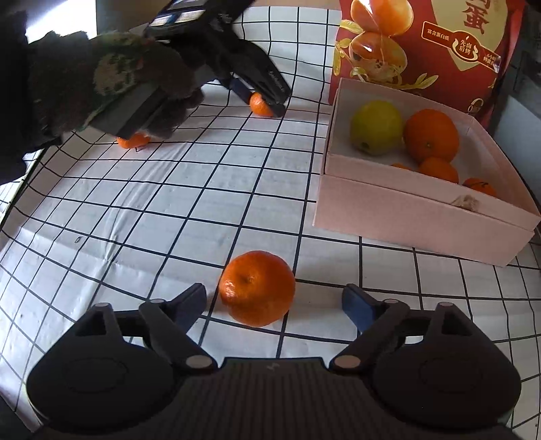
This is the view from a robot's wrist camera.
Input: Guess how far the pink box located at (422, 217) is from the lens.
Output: 6.1in
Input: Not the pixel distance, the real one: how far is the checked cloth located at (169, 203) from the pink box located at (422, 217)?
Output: 8.2in
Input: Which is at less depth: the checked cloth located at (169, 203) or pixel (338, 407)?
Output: Pixel (338, 407)
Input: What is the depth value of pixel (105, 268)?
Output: 6.6in
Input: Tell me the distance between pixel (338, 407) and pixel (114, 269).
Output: 7.4in
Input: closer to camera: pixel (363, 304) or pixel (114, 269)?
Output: Pixel (363, 304)
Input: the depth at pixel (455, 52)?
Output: 7.4in
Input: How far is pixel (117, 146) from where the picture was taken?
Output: 11.6in
